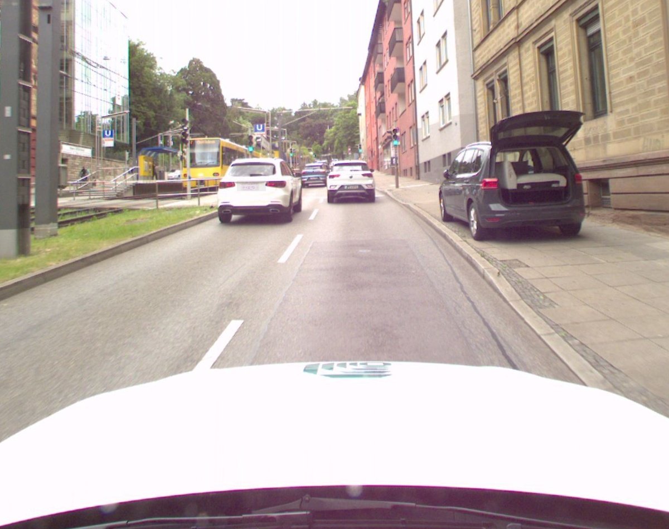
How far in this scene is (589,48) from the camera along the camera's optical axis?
10670 millimetres

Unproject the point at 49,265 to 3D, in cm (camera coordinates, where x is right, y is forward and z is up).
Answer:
(-395, 771, 2)

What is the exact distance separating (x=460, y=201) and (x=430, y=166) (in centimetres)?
1970

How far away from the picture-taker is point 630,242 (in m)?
8.08

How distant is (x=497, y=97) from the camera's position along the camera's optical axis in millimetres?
16119

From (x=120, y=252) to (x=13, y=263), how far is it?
173 cm

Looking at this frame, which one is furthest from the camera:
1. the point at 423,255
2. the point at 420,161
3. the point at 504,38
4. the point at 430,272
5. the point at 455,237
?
the point at 420,161

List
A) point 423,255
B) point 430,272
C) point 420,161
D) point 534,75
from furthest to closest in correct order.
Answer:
1. point 420,161
2. point 534,75
3. point 423,255
4. point 430,272

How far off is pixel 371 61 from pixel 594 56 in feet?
176

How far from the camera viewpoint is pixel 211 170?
33.2 m

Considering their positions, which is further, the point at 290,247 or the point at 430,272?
the point at 290,247

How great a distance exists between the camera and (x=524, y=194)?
964cm

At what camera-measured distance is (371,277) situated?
24.0 ft

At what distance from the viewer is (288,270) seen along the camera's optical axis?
7.90 metres

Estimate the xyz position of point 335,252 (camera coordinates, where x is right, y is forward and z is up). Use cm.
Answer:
(4, 925, 23)

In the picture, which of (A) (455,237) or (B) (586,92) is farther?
(B) (586,92)

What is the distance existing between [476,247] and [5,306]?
20.7 ft

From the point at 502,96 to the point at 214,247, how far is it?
10.5 meters

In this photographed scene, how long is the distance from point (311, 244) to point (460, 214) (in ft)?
9.38

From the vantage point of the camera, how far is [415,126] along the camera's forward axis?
3230 cm

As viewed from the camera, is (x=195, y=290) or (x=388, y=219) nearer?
(x=195, y=290)

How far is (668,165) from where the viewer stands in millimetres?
8176

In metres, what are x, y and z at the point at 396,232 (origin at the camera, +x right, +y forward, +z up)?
(1.33, 11.57, 0.70)
